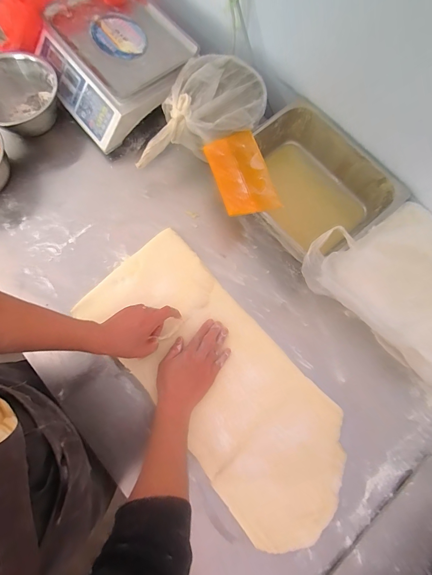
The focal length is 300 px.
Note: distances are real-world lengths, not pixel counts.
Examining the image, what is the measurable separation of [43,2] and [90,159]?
350mm

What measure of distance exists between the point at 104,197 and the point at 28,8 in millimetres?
457

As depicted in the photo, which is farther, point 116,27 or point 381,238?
point 116,27

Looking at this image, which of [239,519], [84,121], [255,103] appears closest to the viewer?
[239,519]

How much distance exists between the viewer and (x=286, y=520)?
0.547 m

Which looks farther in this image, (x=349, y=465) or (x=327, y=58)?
(x=327, y=58)

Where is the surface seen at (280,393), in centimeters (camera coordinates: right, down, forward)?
(12.9, 21.1, 59.5)

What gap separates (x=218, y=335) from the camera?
610 mm

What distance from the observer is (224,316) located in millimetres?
639

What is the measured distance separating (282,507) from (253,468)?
8.2cm

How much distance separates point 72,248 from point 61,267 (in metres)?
0.048

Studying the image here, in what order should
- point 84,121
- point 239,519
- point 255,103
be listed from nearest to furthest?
point 239,519, point 255,103, point 84,121

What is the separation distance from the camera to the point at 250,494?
1.841ft

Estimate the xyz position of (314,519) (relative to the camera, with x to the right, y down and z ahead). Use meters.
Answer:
(0.178, 0.421, 0.542)

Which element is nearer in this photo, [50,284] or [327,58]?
[50,284]

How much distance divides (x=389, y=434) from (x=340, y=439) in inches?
3.81

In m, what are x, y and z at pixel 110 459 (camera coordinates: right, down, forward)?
(-0.205, 0.333, 0.579)

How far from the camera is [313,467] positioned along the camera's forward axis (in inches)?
22.17

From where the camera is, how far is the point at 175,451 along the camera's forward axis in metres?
0.476

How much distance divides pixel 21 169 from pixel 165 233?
0.434 m

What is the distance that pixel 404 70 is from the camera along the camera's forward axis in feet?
2.313

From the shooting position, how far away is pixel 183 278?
0.636m

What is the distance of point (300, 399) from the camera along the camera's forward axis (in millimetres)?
593
